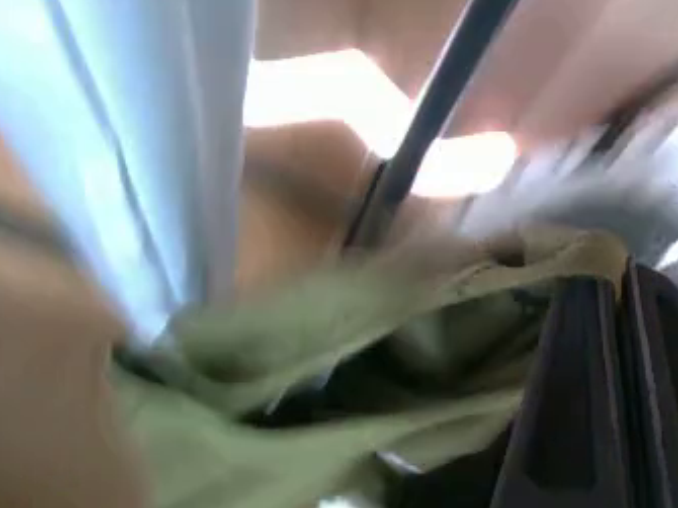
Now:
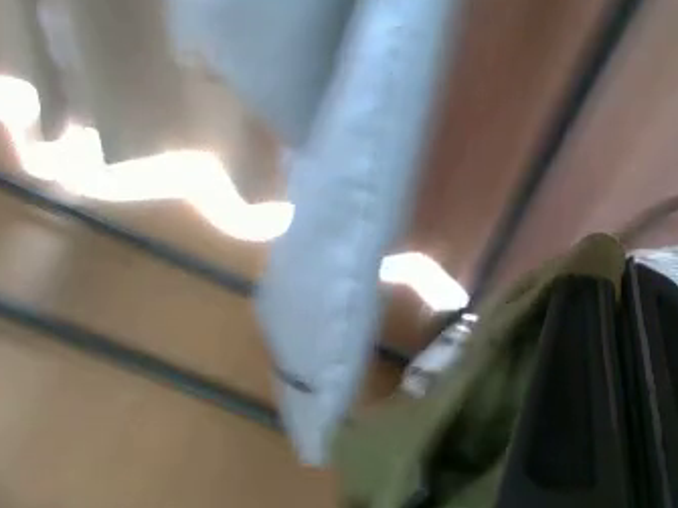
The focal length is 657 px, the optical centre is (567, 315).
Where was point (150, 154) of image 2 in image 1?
out of view
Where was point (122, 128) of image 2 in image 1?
out of view
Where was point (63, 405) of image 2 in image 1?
out of view
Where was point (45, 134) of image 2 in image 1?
out of view
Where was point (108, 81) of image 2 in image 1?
out of view
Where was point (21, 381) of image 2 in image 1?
out of view
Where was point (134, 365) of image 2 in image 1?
out of view
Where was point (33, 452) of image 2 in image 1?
out of view
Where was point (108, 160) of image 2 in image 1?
out of view
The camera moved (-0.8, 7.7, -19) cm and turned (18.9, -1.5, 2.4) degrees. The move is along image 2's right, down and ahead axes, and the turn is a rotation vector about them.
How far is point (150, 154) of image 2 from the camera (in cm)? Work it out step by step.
In image 1: out of view, so can't triangulate
Estimated depth ≈ 93.9 cm
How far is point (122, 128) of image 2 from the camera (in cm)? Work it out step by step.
In image 1: out of view, so can't triangulate
Estimated depth ≈ 89.0 cm
